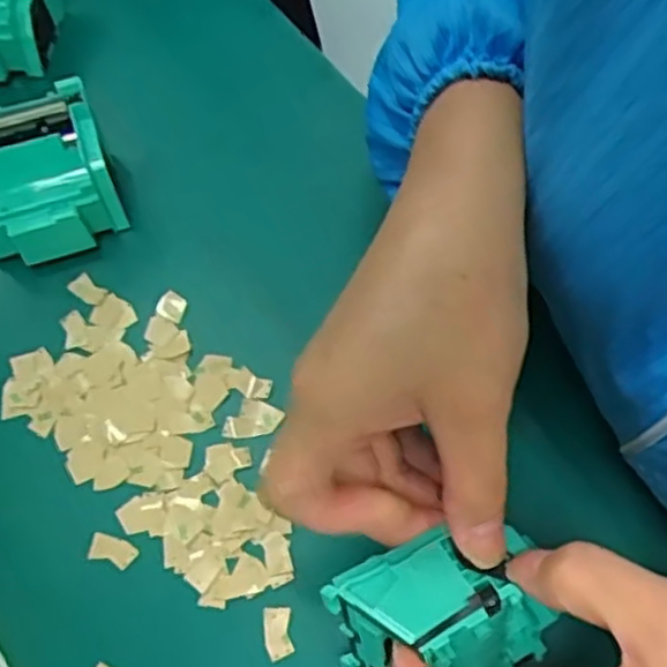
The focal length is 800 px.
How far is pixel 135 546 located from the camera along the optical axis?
353mm

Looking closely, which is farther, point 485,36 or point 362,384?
point 485,36

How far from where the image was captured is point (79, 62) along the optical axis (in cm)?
47.2

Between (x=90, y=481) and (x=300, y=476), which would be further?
(x=90, y=481)

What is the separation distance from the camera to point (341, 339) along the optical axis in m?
0.25

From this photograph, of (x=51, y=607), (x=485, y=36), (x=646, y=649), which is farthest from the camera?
(x=51, y=607)

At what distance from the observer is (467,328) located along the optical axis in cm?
24.3

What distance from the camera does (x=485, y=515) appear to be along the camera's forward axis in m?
0.26

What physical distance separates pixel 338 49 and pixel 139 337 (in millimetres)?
983

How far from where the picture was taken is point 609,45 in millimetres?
231

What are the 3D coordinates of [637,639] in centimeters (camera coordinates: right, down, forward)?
(8.8, 8.9, 22.4)

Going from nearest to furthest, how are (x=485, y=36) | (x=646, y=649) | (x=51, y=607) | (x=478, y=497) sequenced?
(x=646, y=649)
(x=478, y=497)
(x=485, y=36)
(x=51, y=607)

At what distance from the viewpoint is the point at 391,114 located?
0.33 meters

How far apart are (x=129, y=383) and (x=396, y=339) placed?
18.1 centimetres

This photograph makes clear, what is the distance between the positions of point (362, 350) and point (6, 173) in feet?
0.83

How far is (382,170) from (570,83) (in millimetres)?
123

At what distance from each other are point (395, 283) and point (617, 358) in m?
0.08

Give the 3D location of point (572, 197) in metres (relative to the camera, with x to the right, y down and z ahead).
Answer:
(0.076, -0.043, 0.253)

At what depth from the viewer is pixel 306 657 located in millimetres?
326

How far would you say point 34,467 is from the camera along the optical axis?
0.37 meters

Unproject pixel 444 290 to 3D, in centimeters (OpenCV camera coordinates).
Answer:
(3.4, -1.3, 24.2)

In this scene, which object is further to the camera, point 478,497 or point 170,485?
point 170,485
